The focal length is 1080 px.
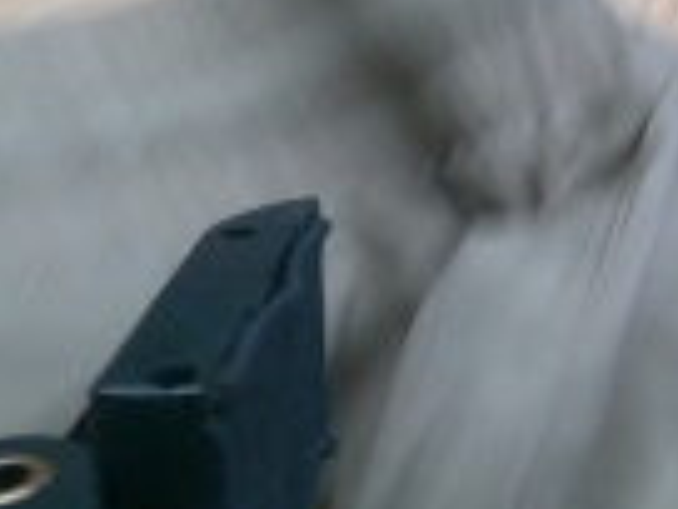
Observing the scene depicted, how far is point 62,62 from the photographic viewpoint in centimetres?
23.7

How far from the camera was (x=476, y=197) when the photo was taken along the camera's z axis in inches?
8.43

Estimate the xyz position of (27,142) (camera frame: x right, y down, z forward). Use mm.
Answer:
(-61, -23, 224)

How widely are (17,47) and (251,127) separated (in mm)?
54

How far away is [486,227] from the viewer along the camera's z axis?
0.684 ft

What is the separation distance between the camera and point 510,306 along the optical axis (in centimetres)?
19.3

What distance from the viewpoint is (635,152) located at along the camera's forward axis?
0.222 metres

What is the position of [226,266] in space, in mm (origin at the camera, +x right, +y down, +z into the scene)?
(-9, 1, 91)

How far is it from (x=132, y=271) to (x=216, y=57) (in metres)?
0.055

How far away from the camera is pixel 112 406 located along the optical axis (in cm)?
7.3

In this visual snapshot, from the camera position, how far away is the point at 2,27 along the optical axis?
24.6 centimetres

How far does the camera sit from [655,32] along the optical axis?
281 millimetres

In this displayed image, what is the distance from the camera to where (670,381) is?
210 mm

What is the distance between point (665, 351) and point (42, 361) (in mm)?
119

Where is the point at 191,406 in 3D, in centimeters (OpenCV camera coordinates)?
(-0.9, 1.0, 7.2)
